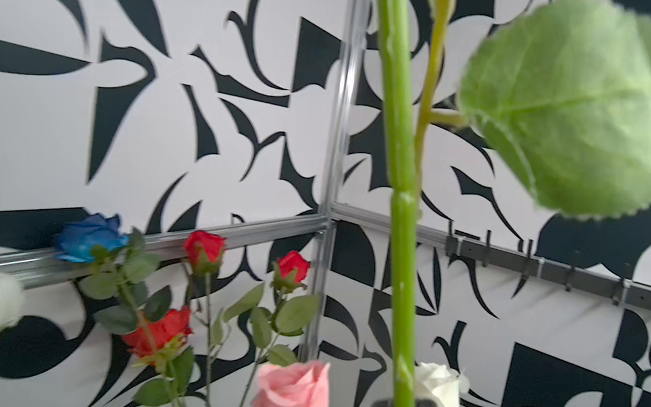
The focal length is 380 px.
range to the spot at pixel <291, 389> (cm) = 27.6
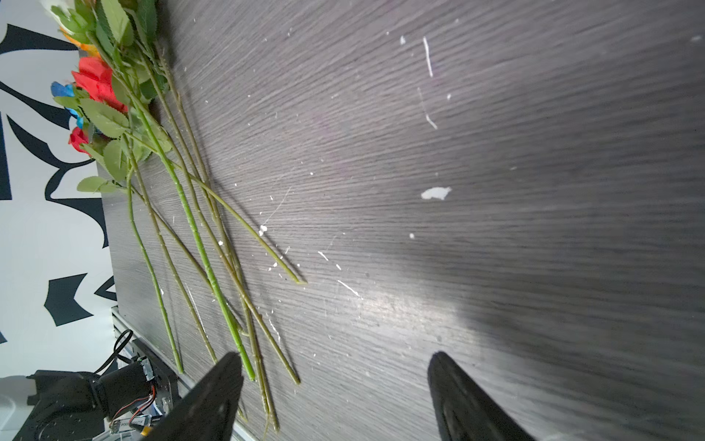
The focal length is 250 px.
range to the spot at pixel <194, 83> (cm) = 24.4
